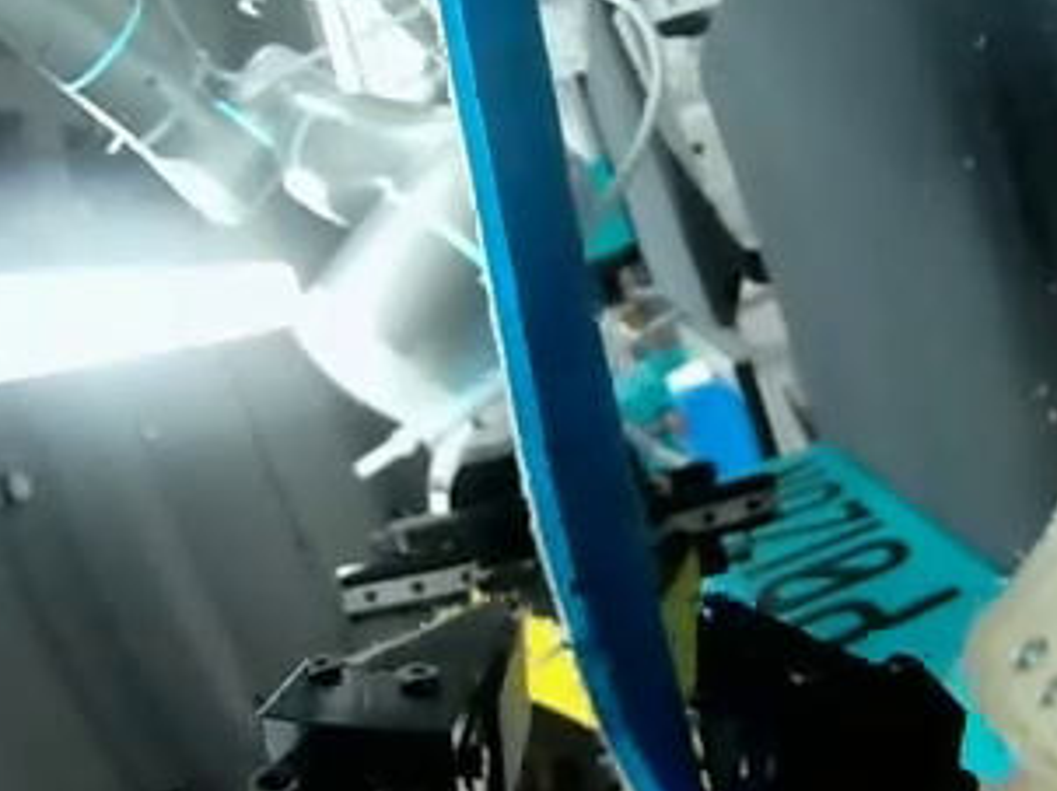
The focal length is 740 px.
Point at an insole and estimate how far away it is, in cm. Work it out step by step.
Position in the image: (523, 187)
Endpoints: (530, 511), (636, 485)
Size in pixels = sqrt((636 - 530)**2 + (511 - 485)**2) = 109 px
Physical size ~ 1.3 cm
Distance = focal length * physical size / size in pixels = 740 * 1.3 / 109 = 8.8 cm
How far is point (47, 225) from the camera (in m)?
2.308
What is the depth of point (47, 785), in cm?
161.4
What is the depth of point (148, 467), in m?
2.845
